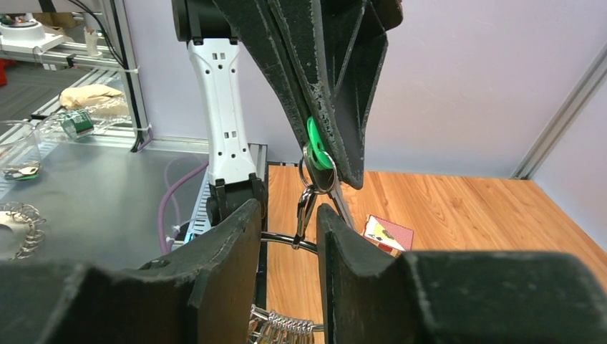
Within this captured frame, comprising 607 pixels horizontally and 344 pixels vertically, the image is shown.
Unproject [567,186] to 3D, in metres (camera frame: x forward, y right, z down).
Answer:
(0.745, 0.655, 0.040)

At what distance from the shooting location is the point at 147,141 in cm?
72.4

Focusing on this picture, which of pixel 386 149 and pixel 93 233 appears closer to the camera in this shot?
pixel 93 233

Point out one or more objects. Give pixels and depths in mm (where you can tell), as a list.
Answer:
- green tag (316, 148): 119 mm
- silver clasp (303, 208)
- keyring (285, 240)

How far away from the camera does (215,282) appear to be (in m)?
0.070

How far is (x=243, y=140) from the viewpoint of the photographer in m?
0.435

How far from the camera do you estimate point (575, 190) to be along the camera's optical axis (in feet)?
2.383

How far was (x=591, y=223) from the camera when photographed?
2.240ft

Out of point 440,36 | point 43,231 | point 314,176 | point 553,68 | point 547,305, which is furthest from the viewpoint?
point 553,68

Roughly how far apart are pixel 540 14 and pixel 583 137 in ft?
1.025

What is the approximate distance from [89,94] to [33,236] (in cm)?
47.4

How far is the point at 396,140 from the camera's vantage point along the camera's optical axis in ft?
2.581

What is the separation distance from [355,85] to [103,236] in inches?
21.13

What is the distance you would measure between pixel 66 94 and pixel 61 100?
2.1 centimetres

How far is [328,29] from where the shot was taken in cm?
13.1

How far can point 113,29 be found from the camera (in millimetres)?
582

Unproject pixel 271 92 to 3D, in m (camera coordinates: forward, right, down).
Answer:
(0.708, -0.066, -0.178)

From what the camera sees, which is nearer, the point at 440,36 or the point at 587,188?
the point at 440,36
